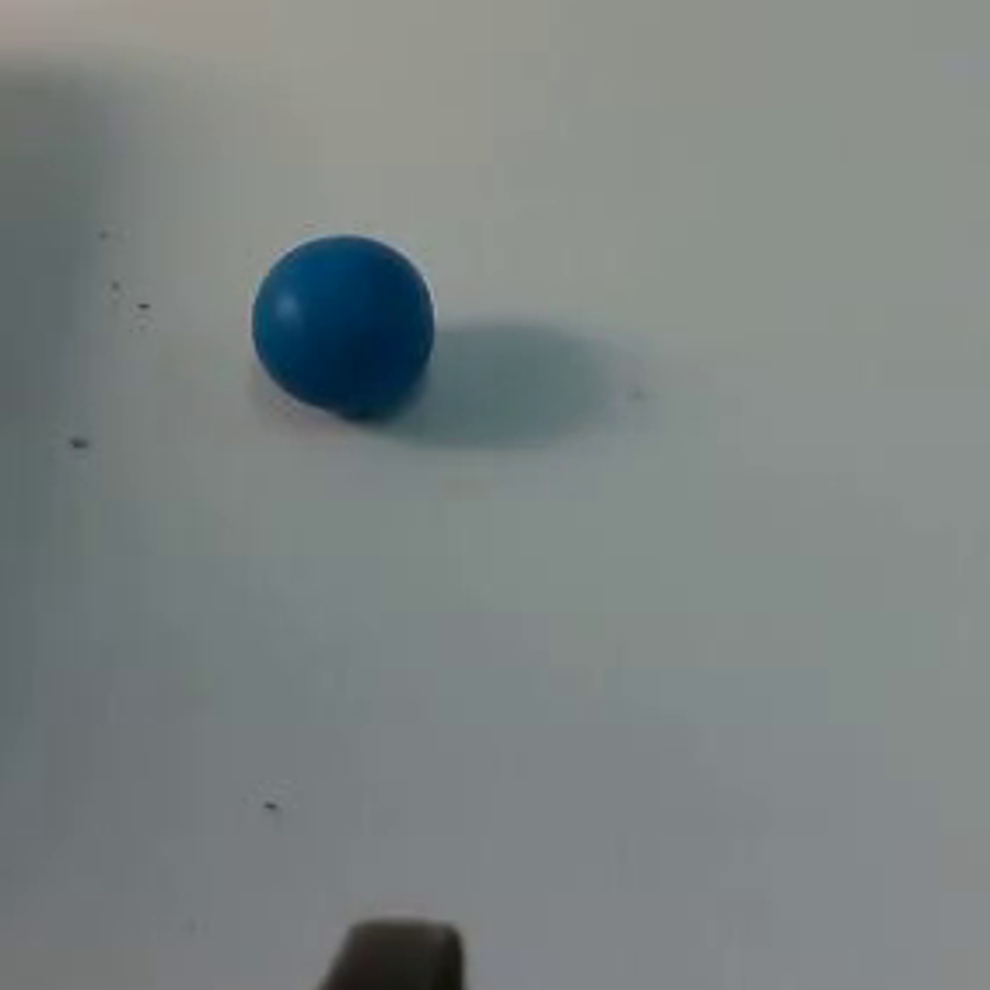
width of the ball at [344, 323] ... 0.043 m
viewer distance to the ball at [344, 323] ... 0.492 m
